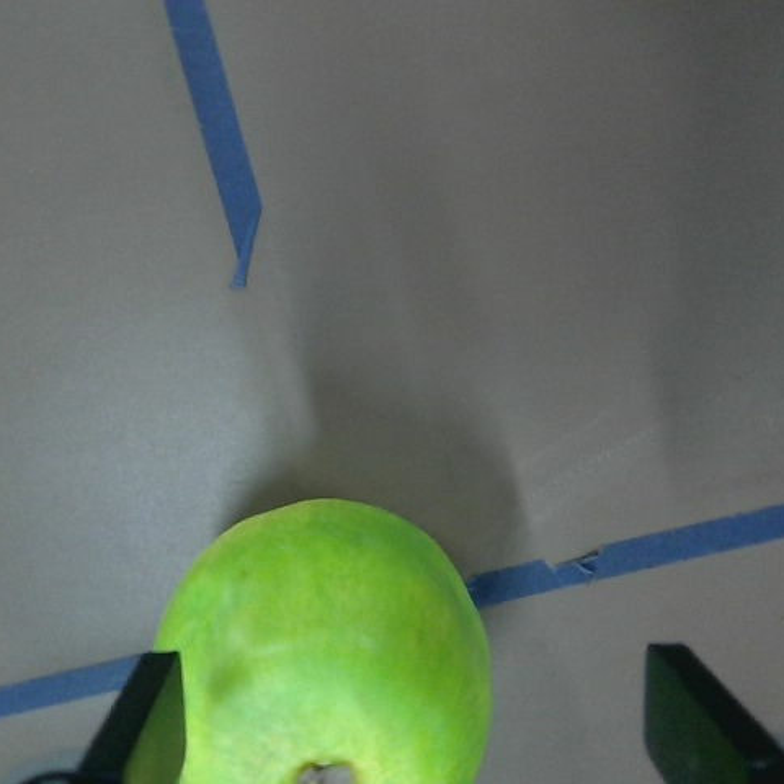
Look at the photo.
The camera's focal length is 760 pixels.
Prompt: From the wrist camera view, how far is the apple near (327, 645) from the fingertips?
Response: 20 millimetres

